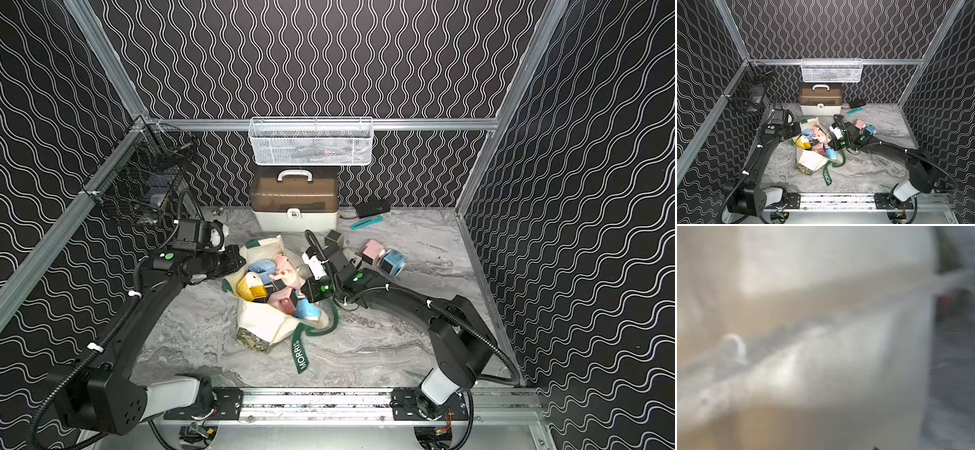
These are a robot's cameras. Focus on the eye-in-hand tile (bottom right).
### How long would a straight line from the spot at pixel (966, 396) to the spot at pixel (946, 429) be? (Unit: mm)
27 mm

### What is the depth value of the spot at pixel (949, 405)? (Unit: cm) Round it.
20 cm

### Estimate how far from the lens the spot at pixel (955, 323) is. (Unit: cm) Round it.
22 cm

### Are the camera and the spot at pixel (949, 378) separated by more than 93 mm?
yes

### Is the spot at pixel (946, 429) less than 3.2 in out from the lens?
no

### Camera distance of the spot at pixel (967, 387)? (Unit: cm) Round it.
21 cm

